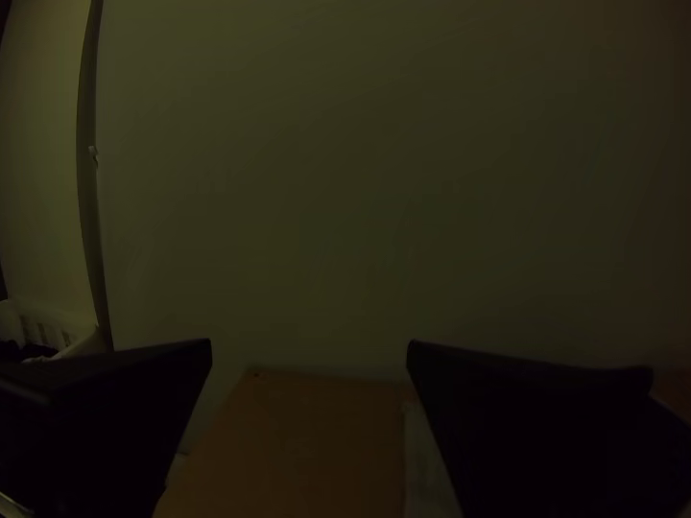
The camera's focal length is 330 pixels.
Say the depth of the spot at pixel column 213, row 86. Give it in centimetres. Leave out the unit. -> 45.6
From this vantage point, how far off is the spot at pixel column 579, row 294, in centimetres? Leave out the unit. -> 50.2
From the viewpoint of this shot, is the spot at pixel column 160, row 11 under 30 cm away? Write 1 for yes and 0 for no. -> 0
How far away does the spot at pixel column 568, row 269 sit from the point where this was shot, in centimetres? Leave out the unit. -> 49.2
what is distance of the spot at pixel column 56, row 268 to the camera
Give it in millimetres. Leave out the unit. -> 609
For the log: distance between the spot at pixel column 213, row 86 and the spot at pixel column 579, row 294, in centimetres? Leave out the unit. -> 73.2
